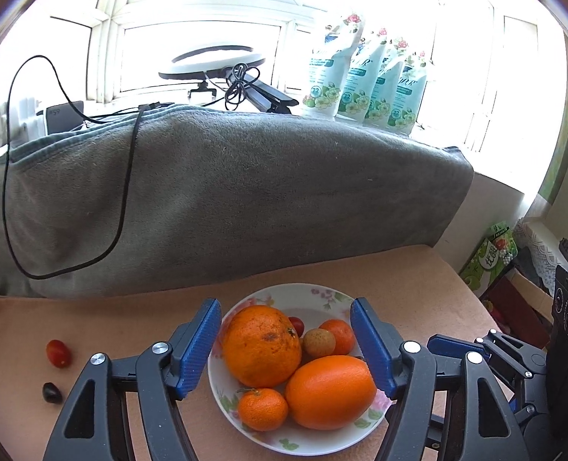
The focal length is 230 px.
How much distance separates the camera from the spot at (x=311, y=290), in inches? 9.9 in
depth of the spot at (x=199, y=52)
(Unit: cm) 42.9 cm
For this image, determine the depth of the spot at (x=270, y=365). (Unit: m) 0.148 m
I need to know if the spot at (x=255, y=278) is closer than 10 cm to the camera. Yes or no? no
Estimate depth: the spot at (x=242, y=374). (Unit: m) 0.147 m
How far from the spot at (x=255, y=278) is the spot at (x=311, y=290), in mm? 69 mm
